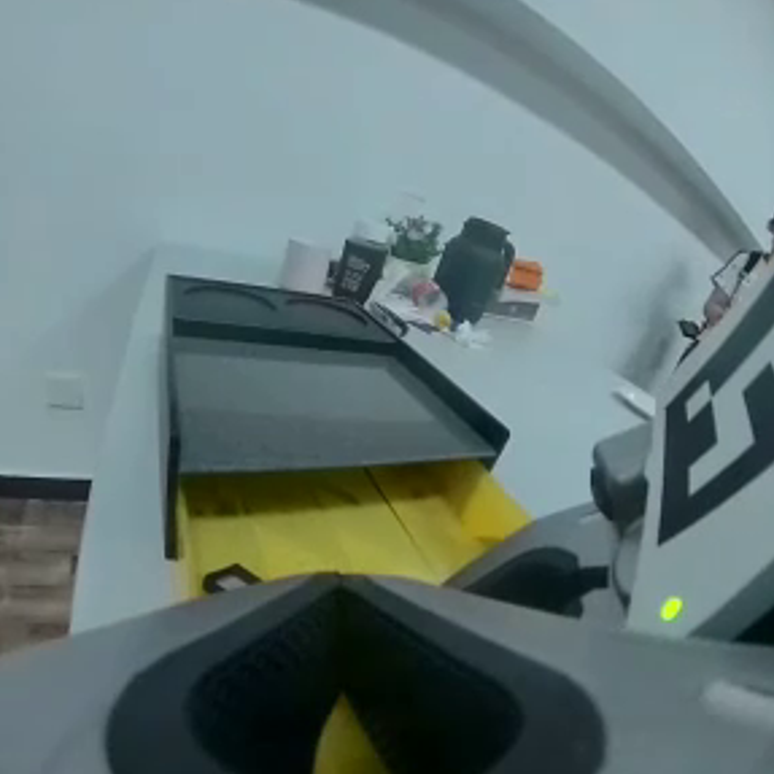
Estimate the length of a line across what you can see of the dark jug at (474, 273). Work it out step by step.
Real span ~ 14.1 cm
Edge pixels: (443, 258), (501, 287)
Span in pixels = sqrt((501 - 443)**2 + (287 - 258)**2) = 65 px
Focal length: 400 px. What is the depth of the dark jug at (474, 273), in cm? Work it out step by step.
Distance from the camera = focal length * real span / span in pixels = 400 * 14.1 / 65 = 86.8 cm
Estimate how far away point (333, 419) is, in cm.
25.7
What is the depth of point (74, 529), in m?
1.007
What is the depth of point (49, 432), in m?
0.966
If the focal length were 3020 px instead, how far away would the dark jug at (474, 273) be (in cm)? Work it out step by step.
Distance from the camera = focal length * real span / span in pixels = 3020 * 14.1 / 65 = 655.1 cm
